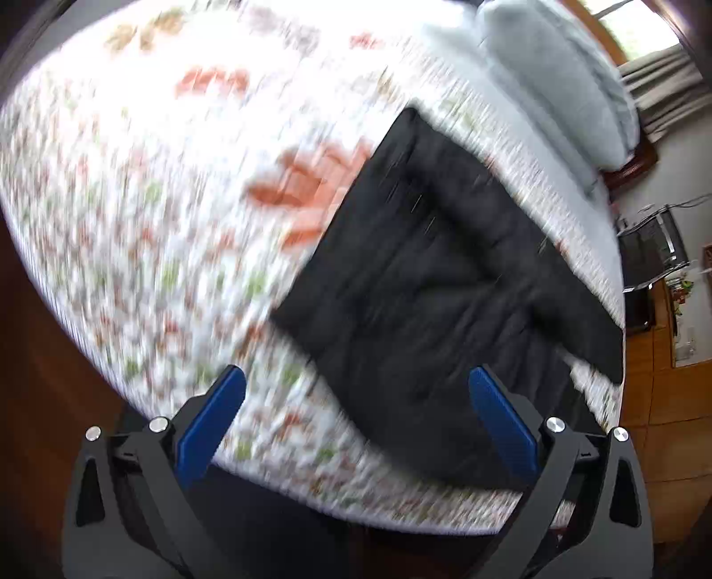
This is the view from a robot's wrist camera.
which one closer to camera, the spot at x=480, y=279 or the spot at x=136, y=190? The spot at x=136, y=190
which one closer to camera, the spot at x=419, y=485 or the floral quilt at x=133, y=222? The floral quilt at x=133, y=222
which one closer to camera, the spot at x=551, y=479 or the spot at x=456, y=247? The spot at x=551, y=479
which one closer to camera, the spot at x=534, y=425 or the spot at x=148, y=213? The spot at x=534, y=425
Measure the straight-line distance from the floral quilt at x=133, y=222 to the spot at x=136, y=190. 0.026 m
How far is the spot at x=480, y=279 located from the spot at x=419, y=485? 0.222 m
